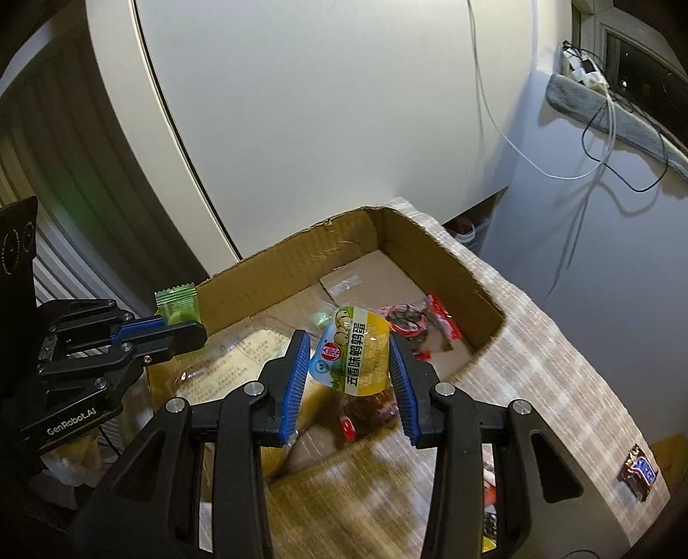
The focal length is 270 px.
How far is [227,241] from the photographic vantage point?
0.273 metres

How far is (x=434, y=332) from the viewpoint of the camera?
0.225m

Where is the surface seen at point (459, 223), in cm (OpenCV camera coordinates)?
(30.6, -12.9, 65.9)

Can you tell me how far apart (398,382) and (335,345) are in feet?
0.113

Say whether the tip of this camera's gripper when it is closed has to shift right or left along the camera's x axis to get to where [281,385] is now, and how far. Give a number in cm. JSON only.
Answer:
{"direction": "left", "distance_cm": 2.3}

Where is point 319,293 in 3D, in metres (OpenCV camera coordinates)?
(-0.026, 0.022, 0.270)

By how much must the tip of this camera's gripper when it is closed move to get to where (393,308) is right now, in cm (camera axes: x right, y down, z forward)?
(3.9, -0.7, 8.4)

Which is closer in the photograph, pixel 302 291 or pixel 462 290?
pixel 462 290

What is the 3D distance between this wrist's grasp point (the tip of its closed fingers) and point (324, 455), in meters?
0.117

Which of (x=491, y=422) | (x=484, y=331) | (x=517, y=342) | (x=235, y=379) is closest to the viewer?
(x=491, y=422)

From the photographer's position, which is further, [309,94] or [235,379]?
[309,94]

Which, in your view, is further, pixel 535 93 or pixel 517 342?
pixel 535 93

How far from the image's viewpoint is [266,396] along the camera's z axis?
2.99 inches

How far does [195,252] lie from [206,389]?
16.1cm

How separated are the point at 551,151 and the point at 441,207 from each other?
31.8 centimetres

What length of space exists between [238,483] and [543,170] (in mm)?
698

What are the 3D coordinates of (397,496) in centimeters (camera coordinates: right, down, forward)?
(4.0, 17.1, 14.5)

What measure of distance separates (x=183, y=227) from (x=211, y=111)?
115 millimetres

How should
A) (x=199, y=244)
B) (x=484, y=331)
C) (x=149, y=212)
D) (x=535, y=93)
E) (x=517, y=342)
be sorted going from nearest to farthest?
(x=484, y=331) → (x=517, y=342) → (x=199, y=244) → (x=149, y=212) → (x=535, y=93)

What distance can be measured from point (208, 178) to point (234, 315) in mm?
138

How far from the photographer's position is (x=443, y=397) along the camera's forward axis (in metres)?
0.074

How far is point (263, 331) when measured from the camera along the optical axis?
0.692ft

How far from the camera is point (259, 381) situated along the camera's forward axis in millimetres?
85

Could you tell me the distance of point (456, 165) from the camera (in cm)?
40.8

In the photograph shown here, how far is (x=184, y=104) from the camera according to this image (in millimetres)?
159

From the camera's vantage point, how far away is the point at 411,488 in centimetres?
14.7

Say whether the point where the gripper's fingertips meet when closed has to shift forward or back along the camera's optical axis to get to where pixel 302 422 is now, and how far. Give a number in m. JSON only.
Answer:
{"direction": "forward", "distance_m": 0.031}
